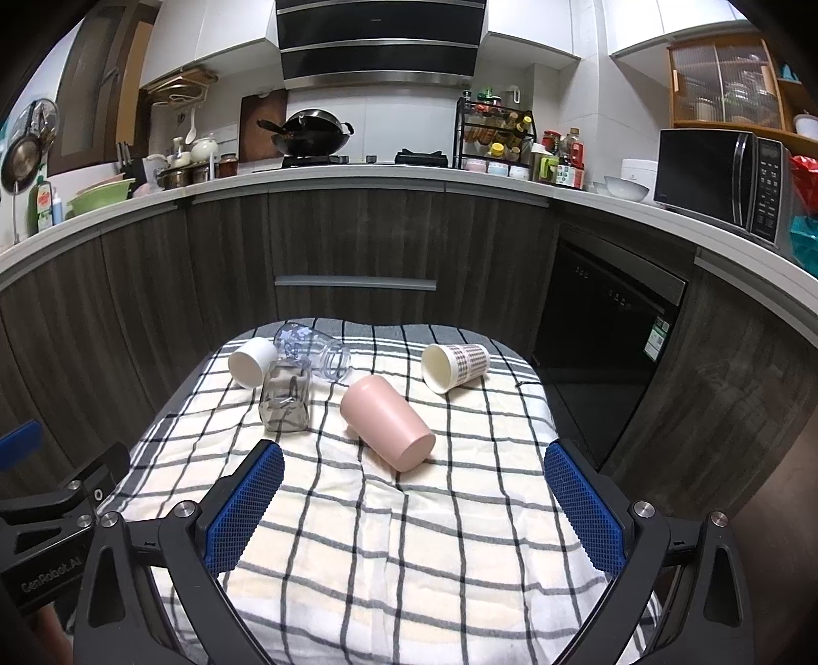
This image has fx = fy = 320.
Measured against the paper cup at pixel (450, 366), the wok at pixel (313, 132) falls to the left in the image.
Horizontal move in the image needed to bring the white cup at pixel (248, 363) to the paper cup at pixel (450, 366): right.
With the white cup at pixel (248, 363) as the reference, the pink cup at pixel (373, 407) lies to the right in the picture.
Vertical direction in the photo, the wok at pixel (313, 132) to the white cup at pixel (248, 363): down.
